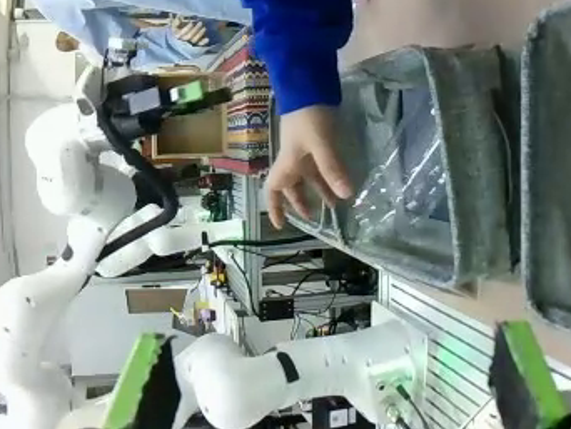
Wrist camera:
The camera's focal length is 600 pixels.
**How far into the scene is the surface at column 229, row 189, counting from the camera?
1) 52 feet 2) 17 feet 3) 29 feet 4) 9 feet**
4) 9 feet

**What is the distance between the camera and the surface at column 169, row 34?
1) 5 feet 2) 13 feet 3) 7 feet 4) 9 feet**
1) 5 feet

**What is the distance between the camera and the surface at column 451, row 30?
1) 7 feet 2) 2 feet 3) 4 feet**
2) 2 feet

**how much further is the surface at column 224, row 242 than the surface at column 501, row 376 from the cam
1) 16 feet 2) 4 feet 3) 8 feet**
3) 8 feet

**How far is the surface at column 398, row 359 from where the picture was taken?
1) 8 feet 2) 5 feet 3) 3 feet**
3) 3 feet

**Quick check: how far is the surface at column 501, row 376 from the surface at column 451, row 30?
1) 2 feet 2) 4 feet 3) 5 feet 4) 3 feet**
1) 2 feet

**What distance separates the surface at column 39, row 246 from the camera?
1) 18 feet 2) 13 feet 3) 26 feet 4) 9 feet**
1) 18 feet

